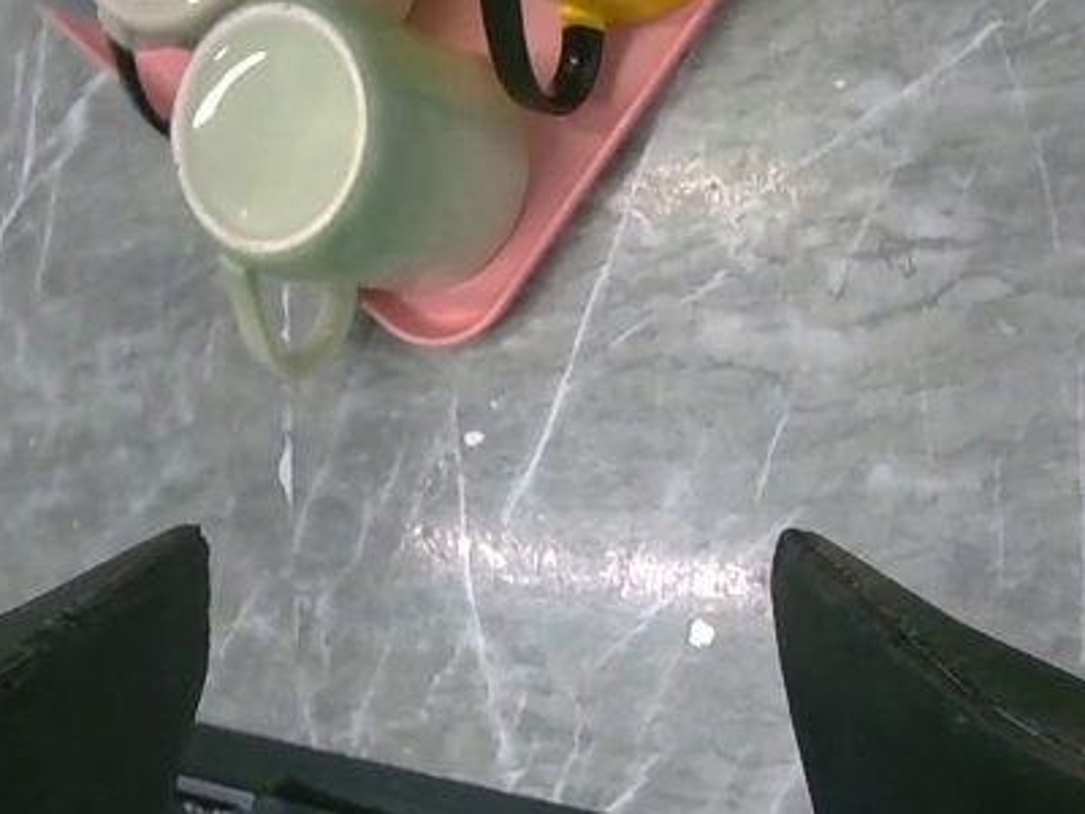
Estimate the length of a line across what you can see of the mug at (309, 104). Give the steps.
True size ≈ 10.1 cm
Opposite edges: (250, 3), (418, 288)
Size in the image = √((418 - 250)² + (288 - 3)²) = 331 px
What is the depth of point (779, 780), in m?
0.355
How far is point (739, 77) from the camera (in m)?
0.339
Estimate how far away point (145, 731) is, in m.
0.123
